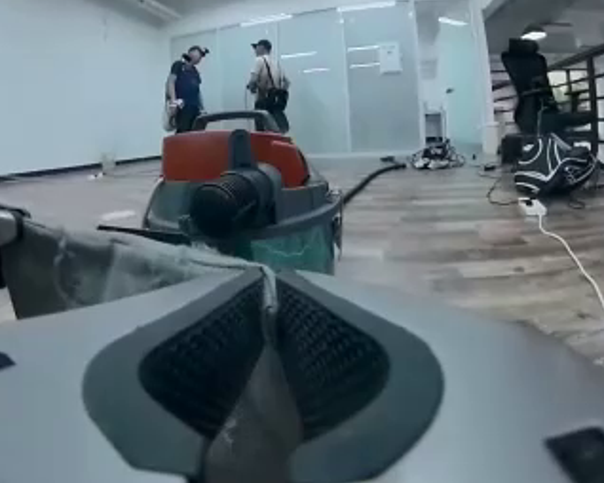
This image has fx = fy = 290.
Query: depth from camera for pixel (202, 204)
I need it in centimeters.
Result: 25 centimeters, roughly.
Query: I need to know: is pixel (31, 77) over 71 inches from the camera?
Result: yes
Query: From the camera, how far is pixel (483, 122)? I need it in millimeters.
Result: I'd say 3802 millimeters.
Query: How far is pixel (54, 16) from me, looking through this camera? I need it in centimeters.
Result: 221 centimeters or so.
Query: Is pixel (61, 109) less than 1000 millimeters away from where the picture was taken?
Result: no
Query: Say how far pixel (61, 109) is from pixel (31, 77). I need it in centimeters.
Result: Close to 63 centimeters.
